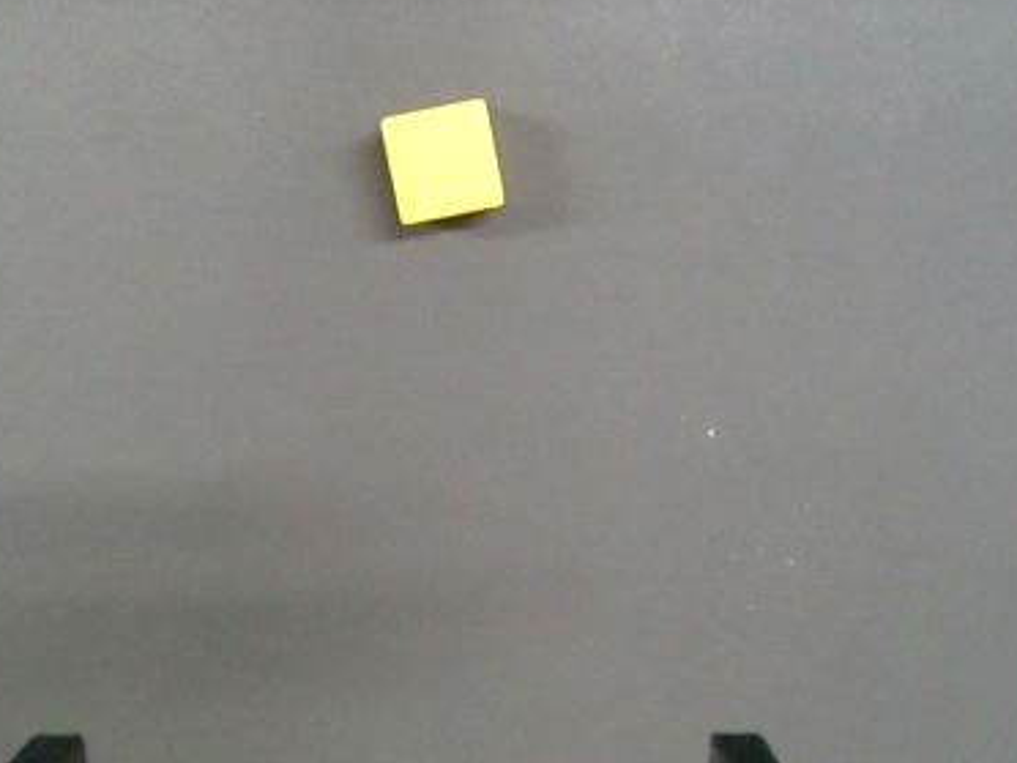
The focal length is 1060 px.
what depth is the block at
0.491 m

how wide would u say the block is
0.053 m

